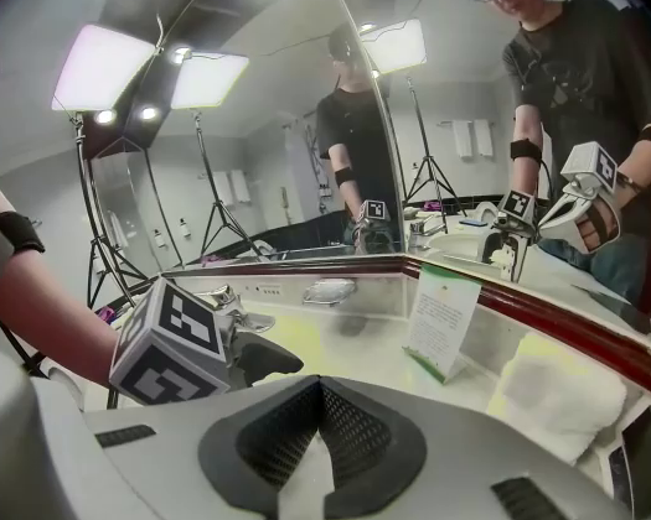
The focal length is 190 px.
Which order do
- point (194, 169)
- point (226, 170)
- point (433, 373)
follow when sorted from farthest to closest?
1. point (226, 170)
2. point (194, 169)
3. point (433, 373)

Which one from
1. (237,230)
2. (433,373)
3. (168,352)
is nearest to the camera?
(168,352)

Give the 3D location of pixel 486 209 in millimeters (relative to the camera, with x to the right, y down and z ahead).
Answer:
(1479, -497, 1397)

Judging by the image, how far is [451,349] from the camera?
0.19 m

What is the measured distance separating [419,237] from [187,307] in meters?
0.92

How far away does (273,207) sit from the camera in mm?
2184

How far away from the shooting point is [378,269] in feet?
1.12

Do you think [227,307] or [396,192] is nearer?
[396,192]

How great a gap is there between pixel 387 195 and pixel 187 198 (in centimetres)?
184.8

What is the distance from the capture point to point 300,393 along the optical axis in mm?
80

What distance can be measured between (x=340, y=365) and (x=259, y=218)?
2.21 metres

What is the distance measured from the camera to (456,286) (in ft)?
0.64

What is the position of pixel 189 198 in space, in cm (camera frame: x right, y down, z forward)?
(-124.5, -59.1, 146.4)

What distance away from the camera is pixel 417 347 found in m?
0.25

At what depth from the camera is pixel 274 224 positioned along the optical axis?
2272 mm

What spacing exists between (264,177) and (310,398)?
2355 millimetres

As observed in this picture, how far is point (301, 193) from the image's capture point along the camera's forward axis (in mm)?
2106

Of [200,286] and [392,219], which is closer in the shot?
[392,219]

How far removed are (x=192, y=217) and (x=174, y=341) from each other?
6.093 ft

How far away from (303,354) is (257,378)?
13.6 cm

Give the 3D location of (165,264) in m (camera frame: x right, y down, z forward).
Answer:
(-1.400, 0.007, 1.335)

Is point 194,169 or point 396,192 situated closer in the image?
point 396,192

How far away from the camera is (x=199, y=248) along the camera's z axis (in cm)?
153.6
